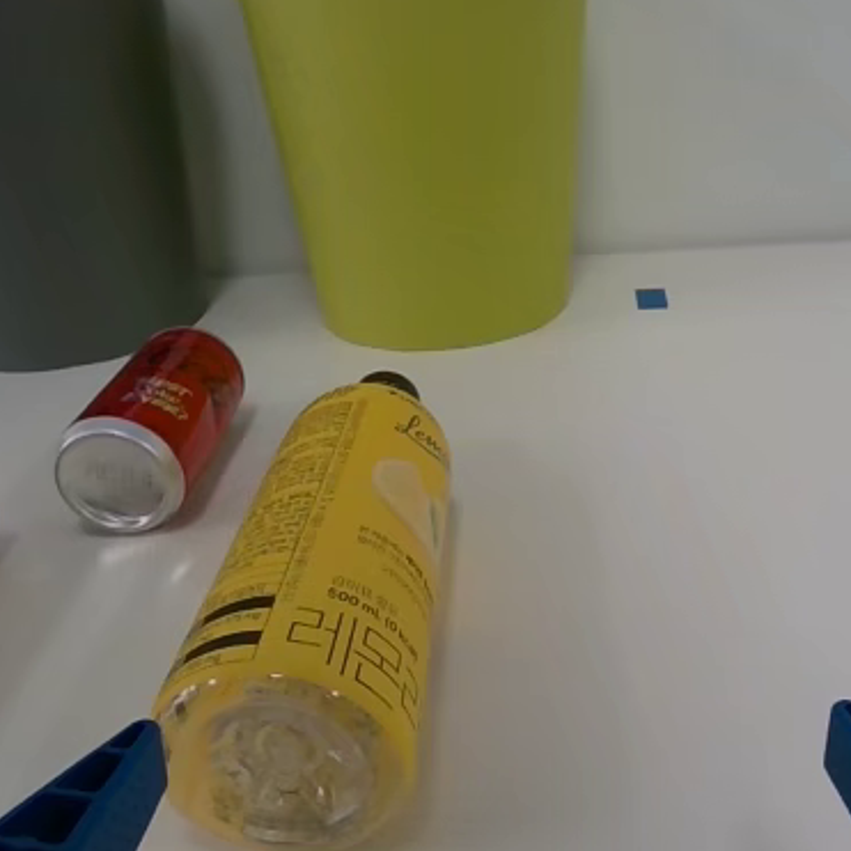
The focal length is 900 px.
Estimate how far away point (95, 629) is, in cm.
31.8
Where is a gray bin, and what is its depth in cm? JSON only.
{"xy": [56, 154], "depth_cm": 48.5}
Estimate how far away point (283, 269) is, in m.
0.68
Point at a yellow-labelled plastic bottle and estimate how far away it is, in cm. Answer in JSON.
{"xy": [329, 602], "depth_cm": 21.7}
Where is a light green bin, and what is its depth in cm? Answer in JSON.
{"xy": [418, 106], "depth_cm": 44.8}
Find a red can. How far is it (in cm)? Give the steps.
Pixel: (150, 427)
Endpoints: (104, 389), (203, 474)
Size in pixels = sqrt((203 - 104)**2 + (474 - 389)**2) = 130 px
Physical size ~ 5.2 cm
Distance = focal length * physical size / size in pixels = 900 * 5.2 / 130 = 36.0 cm
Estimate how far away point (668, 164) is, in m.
0.63
